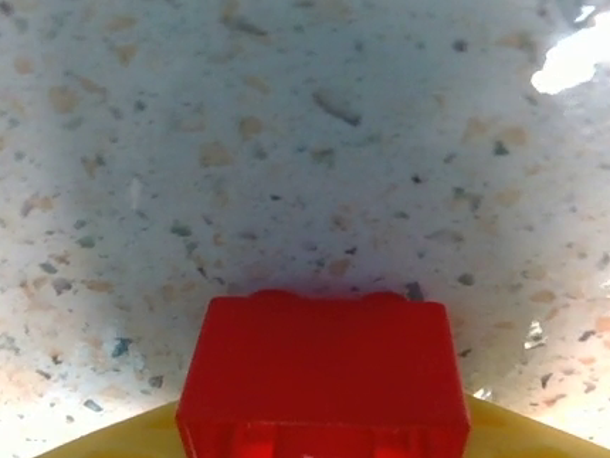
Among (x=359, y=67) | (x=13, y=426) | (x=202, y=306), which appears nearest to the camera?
(x=359, y=67)

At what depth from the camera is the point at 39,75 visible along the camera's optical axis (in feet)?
0.21

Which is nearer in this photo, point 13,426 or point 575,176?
point 575,176

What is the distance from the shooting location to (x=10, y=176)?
74 millimetres

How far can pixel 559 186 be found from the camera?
6.7 cm

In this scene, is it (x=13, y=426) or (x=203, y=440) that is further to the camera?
(x=13, y=426)

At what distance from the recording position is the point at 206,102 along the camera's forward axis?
6.5cm

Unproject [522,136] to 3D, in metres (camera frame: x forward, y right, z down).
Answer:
(0.064, 0.025, -0.011)

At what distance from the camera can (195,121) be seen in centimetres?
6.7

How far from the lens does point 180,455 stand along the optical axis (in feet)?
0.23

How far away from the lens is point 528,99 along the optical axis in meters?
0.06

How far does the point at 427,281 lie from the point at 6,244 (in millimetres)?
61

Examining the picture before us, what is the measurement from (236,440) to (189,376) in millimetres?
10

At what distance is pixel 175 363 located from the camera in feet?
0.30

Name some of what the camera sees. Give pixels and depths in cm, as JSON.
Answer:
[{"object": "red lego", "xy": [318, 369], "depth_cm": 6.8}]

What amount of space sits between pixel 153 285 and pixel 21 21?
3.9 centimetres

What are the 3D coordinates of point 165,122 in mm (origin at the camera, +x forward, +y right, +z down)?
(67, -17, -13)

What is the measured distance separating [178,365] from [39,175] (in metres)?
0.04
